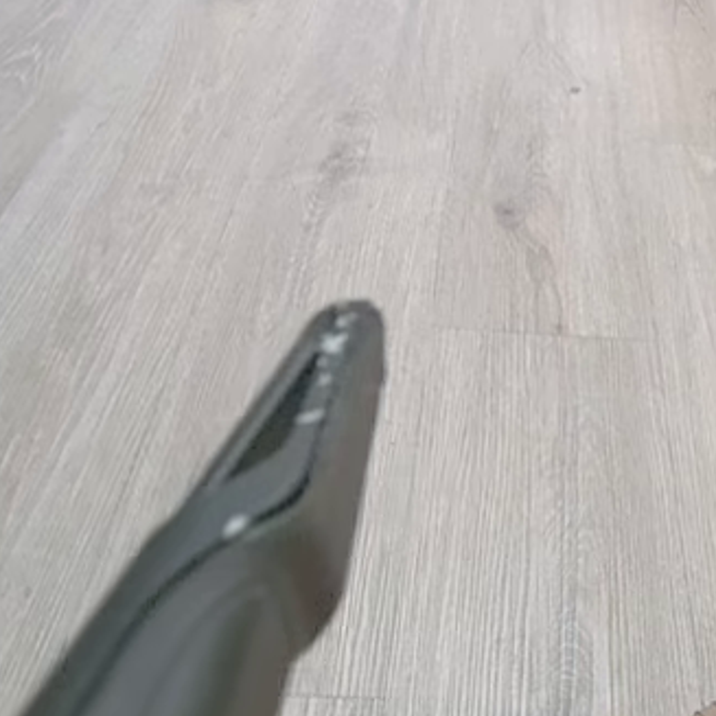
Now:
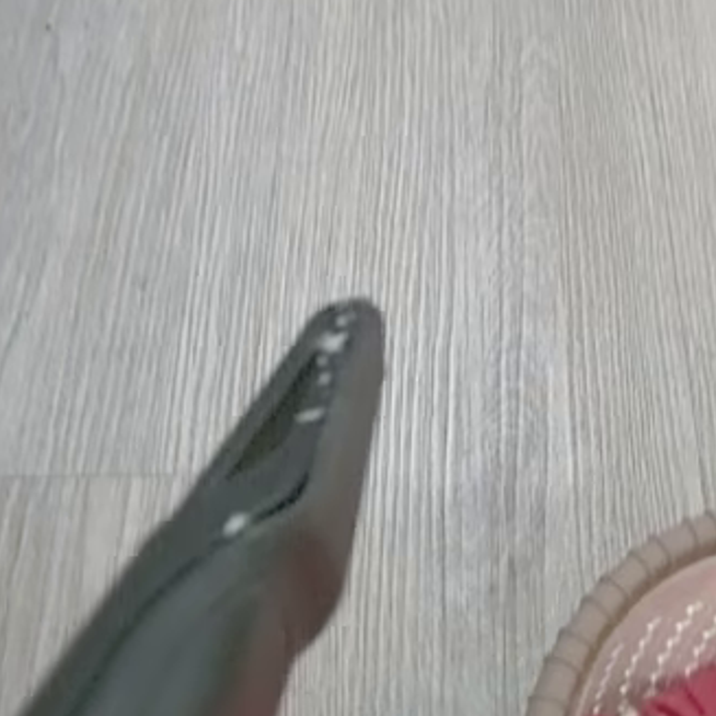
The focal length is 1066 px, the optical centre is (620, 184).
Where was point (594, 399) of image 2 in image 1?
[626, 656]
